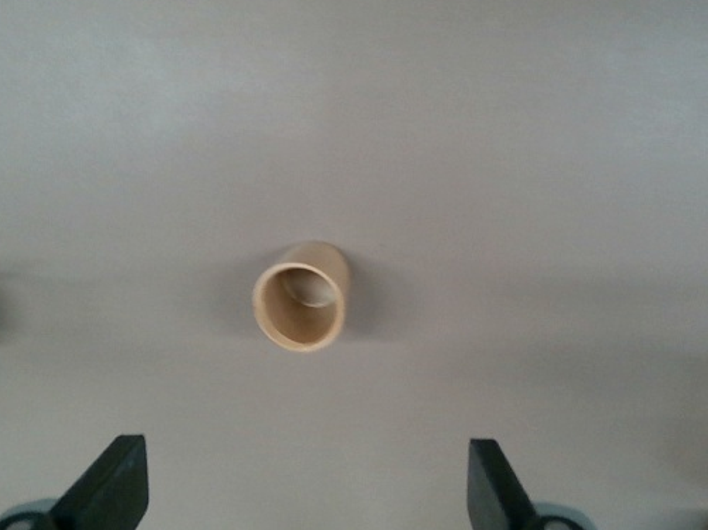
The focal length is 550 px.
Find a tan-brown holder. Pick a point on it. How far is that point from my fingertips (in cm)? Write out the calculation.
Where the fingertips would meet: at (313, 451), depth ≈ 16.4 cm
Tan-brown holder: at (300, 296), depth ≈ 58.6 cm
Ahead = object depth - fingertip depth = 58.6 - 16.4 = 42.2 cm
Right of the fingertips ≈ -4.2 cm
Down from the fingertips ≈ -1.3 cm
Total distance = √(ahead² + right² + down²) = √(42.2² + (-4.2)² + (-1.3)²) = 42.4 cm
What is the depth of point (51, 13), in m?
0.566
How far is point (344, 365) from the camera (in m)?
0.622
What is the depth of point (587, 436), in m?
0.622
